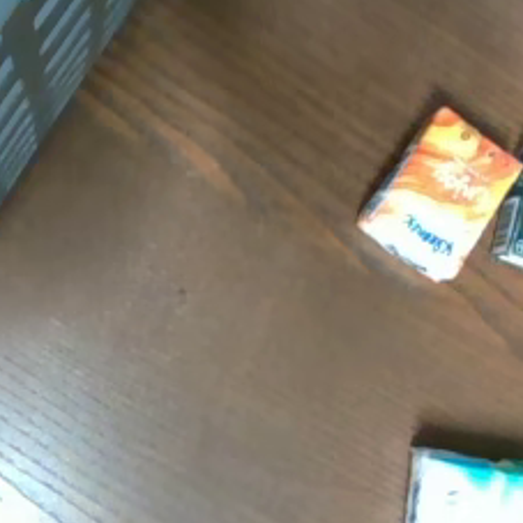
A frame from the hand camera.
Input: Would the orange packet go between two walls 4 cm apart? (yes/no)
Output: no
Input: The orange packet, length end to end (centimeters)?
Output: 7.6 cm
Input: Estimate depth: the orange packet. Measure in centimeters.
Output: 36.9 cm
